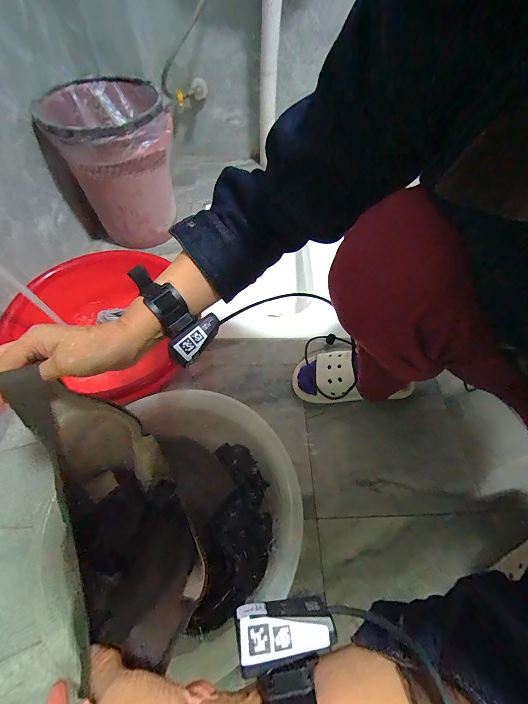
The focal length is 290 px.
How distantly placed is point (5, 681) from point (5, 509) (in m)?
0.215

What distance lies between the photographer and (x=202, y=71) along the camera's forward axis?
863 millimetres

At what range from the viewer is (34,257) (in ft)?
2.083

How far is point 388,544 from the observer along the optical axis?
0.468 m

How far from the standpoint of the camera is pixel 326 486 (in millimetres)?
510

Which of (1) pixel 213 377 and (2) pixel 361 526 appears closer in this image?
(2) pixel 361 526

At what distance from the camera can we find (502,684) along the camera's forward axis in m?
0.166

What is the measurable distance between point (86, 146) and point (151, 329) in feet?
1.670

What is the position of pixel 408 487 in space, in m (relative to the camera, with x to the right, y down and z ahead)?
(0.263, 0.247, 0.520)

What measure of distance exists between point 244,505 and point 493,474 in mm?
478

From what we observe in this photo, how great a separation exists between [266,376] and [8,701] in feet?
1.877

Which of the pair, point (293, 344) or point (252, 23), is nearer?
point (293, 344)

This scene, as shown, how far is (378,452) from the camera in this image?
0.550 metres

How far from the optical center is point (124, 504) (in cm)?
37.5

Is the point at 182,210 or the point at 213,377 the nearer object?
the point at 213,377

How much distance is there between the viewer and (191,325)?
0.334 metres

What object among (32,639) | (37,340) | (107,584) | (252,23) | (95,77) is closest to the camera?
(37,340)

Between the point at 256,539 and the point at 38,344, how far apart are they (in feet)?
1.137

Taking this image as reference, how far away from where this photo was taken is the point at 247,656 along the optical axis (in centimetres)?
19.0

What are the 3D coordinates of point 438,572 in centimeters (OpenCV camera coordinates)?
(27.2, 34.4, 44.4)

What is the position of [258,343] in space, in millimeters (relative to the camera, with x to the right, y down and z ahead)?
(-12, -21, 677)

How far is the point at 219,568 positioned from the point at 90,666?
15.8cm

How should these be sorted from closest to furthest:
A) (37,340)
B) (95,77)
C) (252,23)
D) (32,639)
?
1. (37,340)
2. (32,639)
3. (95,77)
4. (252,23)
